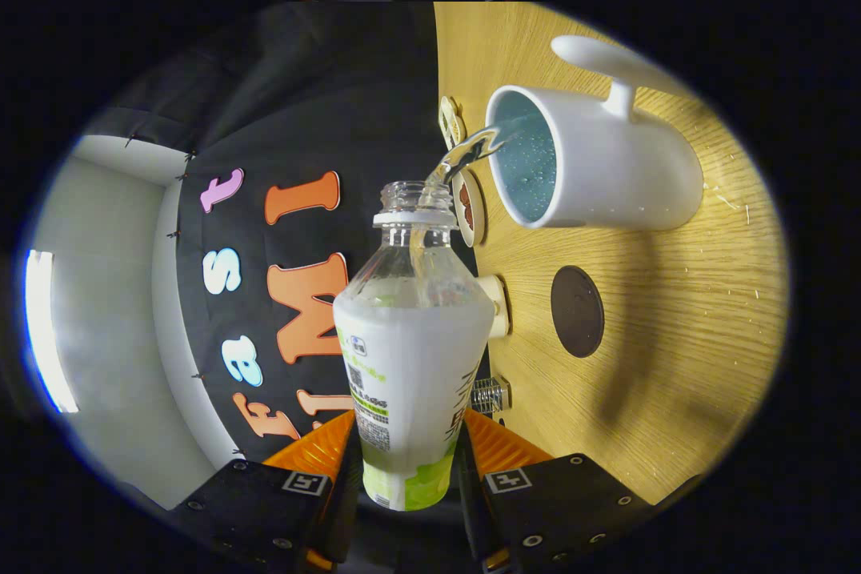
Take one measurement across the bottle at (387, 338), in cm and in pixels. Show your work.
Physical size ≈ 5.1 cm
Opposite edges: (335, 325), (478, 363)
Size in pixels = √((478 − 335)² + (363 − 325)²) = 148 px
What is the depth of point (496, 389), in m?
0.477
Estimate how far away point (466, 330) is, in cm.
7.9
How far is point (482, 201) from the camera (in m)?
0.450
